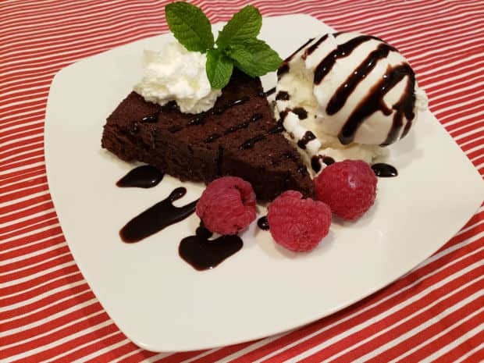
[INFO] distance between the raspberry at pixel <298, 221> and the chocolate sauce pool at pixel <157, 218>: 52 mm
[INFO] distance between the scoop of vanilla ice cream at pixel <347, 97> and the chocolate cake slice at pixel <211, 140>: 52 mm
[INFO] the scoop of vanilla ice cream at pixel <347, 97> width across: 54 mm
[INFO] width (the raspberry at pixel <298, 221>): 21 mm
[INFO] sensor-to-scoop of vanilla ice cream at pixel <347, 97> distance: 227 mm
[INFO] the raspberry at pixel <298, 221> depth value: 209 mm
